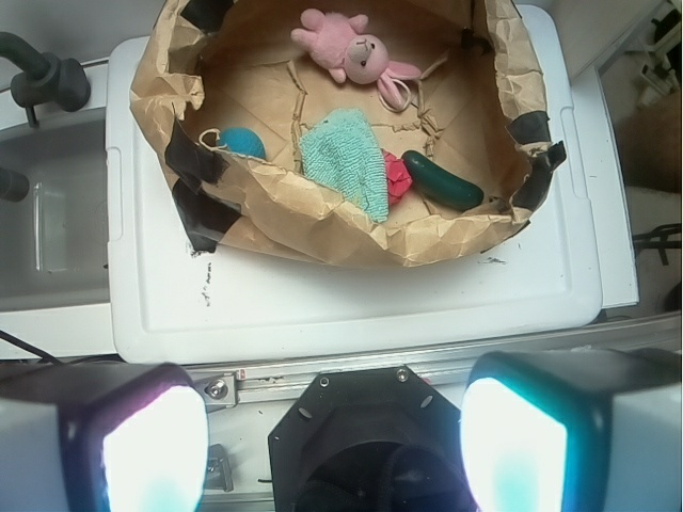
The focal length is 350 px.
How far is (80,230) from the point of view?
34.3 centimetres

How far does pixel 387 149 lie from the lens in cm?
30.6

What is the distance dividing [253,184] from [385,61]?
7.21 inches

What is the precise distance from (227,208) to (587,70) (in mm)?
363

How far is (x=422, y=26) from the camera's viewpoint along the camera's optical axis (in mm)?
292

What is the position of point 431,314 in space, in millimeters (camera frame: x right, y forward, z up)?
(89, 292, -44)

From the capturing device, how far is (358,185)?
24.4 cm

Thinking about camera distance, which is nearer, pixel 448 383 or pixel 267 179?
pixel 267 179

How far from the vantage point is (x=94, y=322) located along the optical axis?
31.6 centimetres

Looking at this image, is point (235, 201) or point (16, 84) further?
point (16, 84)

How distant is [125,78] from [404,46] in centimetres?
26.0

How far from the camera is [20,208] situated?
0.348m

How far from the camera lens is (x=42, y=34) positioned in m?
0.311

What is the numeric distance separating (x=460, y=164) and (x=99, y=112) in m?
0.361

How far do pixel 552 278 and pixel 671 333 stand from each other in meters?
0.139

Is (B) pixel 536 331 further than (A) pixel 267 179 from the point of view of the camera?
Yes

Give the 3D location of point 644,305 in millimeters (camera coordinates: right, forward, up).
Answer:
(322, 326, -45)

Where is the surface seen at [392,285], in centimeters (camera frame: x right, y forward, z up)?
(5.6, 29.4, -2.0)

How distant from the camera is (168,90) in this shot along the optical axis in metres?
0.212

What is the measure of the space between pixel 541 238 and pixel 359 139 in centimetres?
18.4

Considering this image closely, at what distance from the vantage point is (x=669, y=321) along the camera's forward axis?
0.971 ft
